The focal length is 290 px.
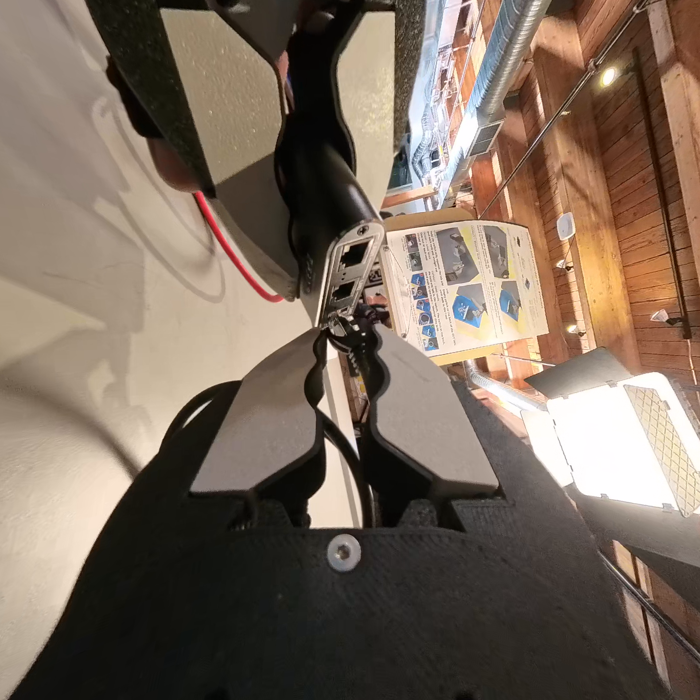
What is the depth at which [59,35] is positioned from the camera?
15.0 centimetres

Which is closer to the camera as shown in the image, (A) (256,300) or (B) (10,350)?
(B) (10,350)

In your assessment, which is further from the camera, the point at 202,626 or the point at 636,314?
the point at 636,314

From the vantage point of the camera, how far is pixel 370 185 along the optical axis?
0.121 m

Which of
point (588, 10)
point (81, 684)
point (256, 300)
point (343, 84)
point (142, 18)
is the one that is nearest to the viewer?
point (81, 684)

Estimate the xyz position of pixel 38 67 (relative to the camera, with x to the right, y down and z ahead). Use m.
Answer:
(-0.144, -0.131, 0.136)

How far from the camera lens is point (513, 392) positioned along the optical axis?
15.335 feet

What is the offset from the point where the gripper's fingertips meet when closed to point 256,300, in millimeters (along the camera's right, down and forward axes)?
(-100, -44, 173)

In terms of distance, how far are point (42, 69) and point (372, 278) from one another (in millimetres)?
625

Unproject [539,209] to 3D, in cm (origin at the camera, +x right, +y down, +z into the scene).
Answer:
(271.7, -202.5, 422.0)

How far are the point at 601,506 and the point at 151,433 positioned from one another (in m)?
0.779

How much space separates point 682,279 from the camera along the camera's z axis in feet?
8.023

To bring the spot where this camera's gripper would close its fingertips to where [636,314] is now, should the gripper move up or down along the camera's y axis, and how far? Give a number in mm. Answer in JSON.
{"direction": "up", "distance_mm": 351}

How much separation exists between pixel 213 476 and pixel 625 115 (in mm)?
4204

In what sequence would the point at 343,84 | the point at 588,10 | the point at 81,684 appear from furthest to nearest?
the point at 588,10, the point at 343,84, the point at 81,684

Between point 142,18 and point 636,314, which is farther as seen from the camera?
point 636,314

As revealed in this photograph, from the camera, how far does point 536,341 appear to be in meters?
4.399

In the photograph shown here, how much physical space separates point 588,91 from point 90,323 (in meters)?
4.625

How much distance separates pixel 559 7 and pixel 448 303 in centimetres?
454.2

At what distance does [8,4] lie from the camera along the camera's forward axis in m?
0.129

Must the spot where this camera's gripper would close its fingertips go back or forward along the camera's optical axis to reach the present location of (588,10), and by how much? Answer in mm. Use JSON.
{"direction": "forward", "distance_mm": 2664}

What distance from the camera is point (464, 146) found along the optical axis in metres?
4.264

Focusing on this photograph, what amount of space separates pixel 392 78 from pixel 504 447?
0.411ft

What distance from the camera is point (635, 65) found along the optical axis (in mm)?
2468

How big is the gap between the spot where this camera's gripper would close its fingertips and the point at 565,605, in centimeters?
11.5

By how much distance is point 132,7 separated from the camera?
2.58 inches

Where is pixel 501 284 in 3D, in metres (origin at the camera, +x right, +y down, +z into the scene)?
(0.347, -0.150, 0.674)
